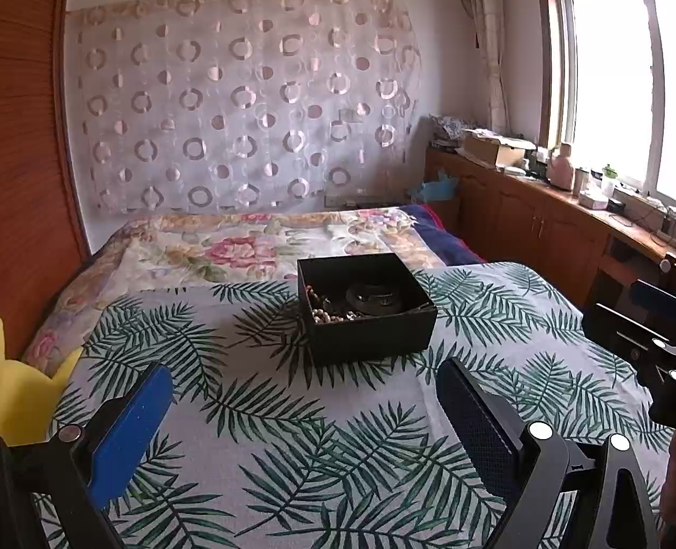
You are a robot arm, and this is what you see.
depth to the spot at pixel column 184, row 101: 65 in
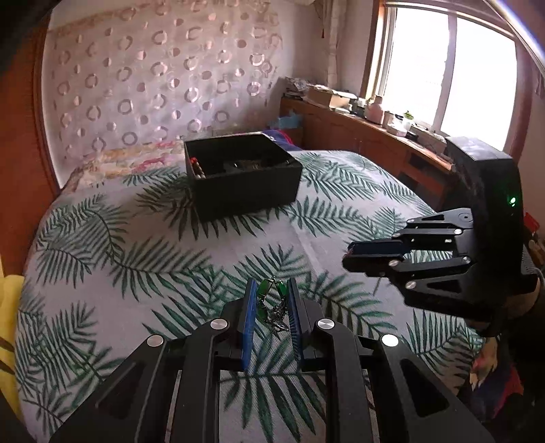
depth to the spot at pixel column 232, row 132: 78 in
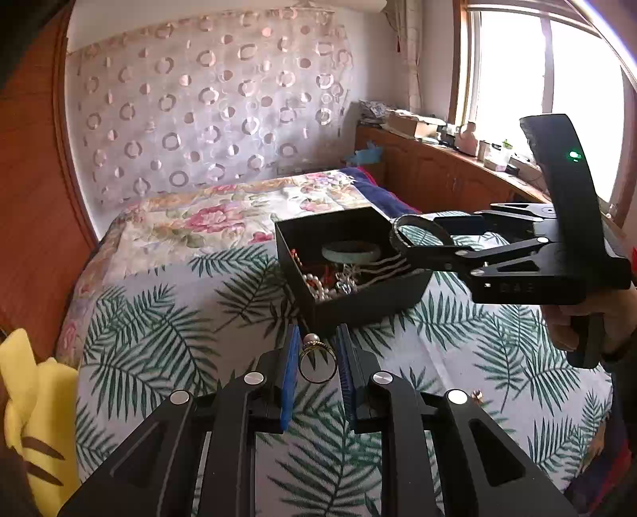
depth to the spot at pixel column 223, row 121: 60 in
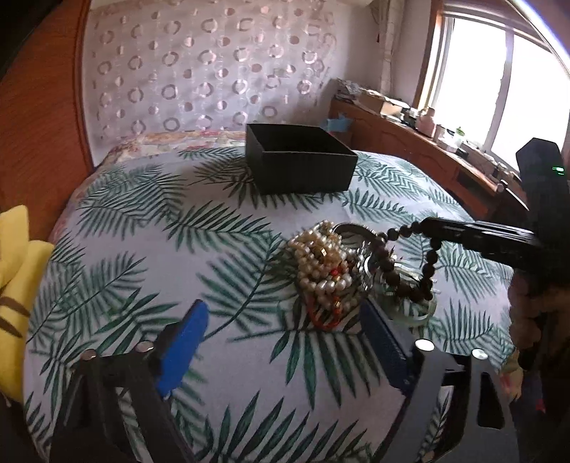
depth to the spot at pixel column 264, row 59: 57 in
